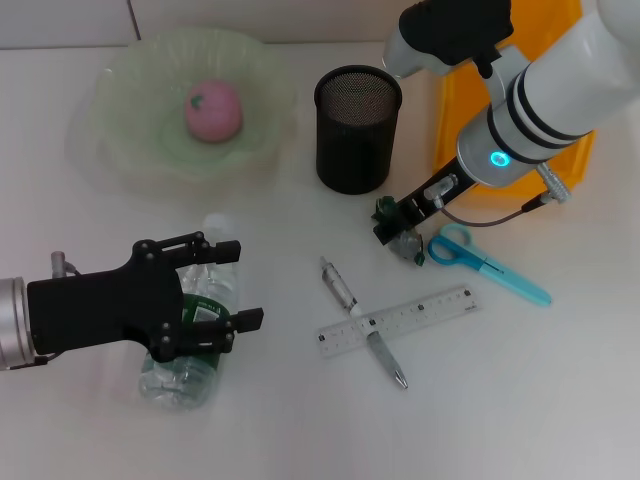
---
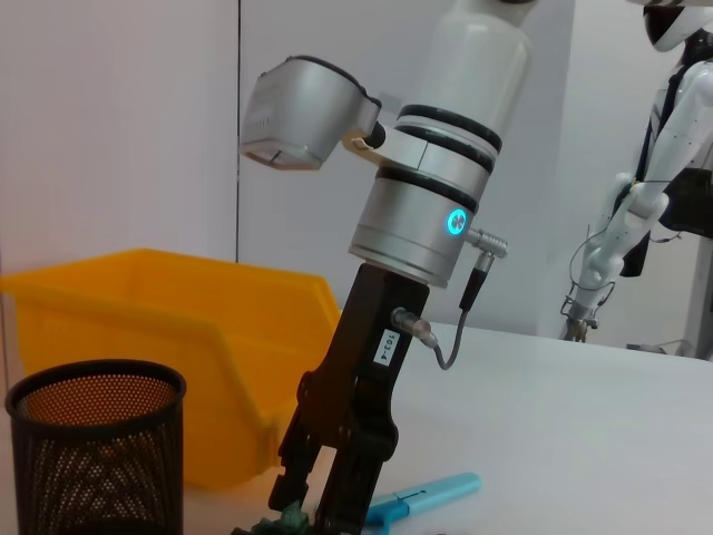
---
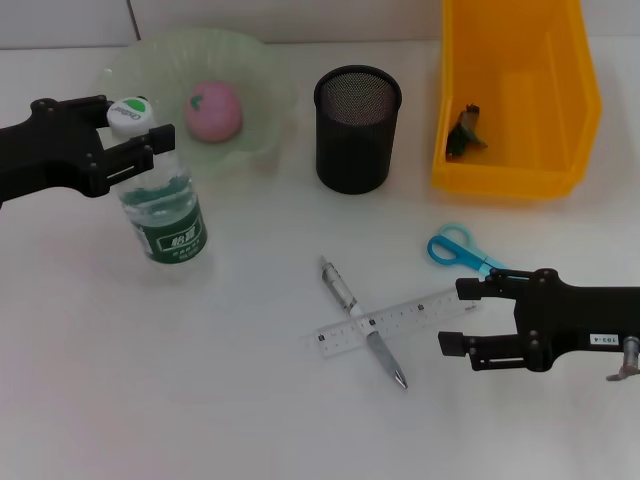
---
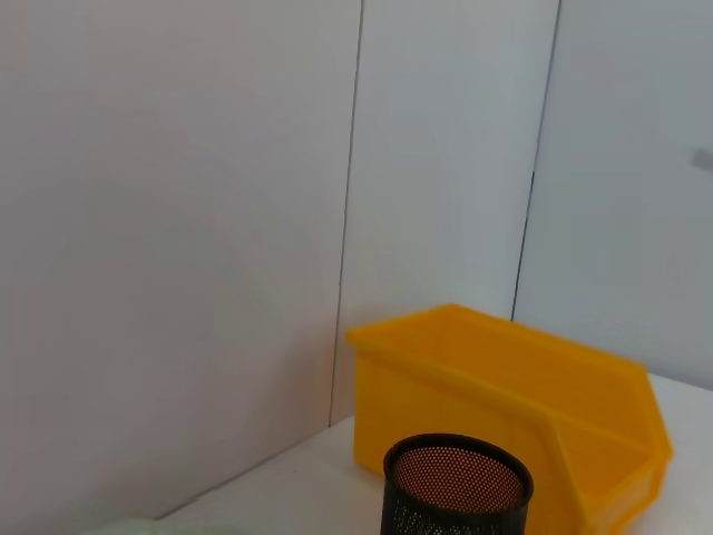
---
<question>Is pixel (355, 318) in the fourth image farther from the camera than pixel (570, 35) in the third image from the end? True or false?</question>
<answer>false</answer>
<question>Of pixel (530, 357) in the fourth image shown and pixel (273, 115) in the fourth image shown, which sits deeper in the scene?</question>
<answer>pixel (530, 357) in the fourth image shown</answer>
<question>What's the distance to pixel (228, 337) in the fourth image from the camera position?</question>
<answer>approximately 0.505 metres</answer>
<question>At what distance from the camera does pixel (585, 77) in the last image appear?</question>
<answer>approximately 0.843 metres</answer>
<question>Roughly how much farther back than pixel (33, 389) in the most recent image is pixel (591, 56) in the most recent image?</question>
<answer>approximately 0.447 metres</answer>
